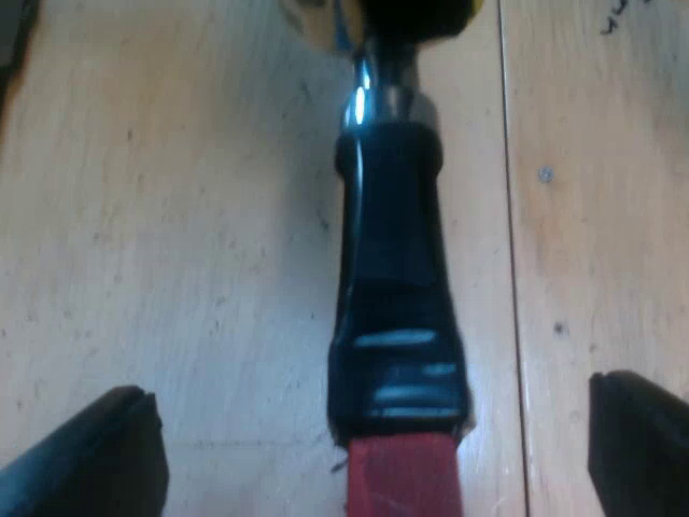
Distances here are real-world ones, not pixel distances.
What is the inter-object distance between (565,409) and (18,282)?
23.6 centimetres

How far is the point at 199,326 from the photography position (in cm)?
27.6

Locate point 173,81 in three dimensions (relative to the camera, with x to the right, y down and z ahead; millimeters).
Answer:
(-87, -94, 317)

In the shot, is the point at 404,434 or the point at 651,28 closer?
the point at 404,434

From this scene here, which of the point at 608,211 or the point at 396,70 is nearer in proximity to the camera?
the point at 396,70

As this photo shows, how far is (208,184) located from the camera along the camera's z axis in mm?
298

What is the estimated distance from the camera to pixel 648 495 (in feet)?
0.323

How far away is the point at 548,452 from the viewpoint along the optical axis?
9.95 inches

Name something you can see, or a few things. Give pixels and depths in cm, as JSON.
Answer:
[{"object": "handle", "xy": [393, 269], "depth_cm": 12.8}]

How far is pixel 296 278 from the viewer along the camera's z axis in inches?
11.07

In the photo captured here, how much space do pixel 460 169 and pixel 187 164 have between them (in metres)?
0.125

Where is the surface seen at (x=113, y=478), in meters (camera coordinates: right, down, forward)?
(-0.036, 0.031, 0.099)

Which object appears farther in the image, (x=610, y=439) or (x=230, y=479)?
(x=230, y=479)

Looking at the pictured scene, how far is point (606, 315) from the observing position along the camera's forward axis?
269mm

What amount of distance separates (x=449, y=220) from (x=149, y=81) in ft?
0.526

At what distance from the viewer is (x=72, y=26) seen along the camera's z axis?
1.089 ft

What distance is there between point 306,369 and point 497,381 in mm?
78

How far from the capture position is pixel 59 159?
30.6cm
